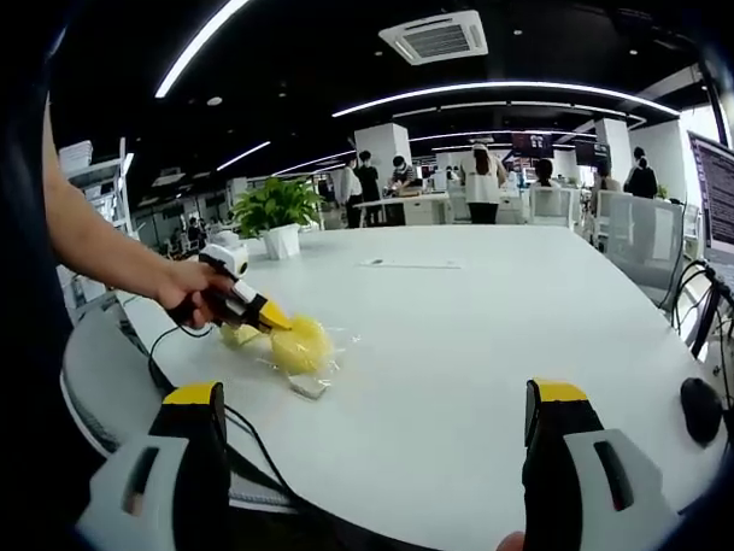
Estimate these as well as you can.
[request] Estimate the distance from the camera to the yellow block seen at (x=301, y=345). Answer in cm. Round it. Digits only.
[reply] 32
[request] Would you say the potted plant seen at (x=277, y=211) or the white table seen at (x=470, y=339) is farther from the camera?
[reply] potted plant
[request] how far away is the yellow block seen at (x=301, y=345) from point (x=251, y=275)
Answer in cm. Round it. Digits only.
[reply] 63
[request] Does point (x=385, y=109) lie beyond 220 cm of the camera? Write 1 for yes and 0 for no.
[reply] 1
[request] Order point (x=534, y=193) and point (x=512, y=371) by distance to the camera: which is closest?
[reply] point (x=512, y=371)
